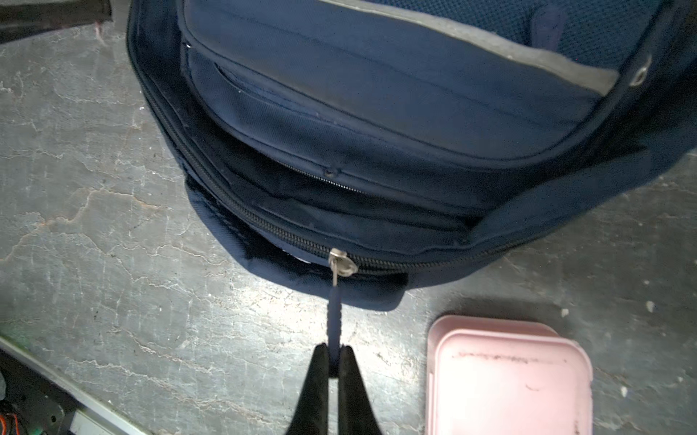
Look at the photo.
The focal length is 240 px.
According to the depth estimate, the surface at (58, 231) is 24.5 cm from the camera.
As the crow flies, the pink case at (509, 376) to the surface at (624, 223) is 12.6 cm.
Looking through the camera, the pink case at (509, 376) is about 14.8 cm away.
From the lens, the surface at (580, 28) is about 11.2 cm away.
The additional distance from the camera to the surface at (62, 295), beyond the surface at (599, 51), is 13.2 cm.
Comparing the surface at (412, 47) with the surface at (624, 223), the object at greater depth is the surface at (624, 223).
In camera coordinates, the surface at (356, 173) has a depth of 13.3 cm.
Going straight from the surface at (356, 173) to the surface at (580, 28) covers 11.9 cm.
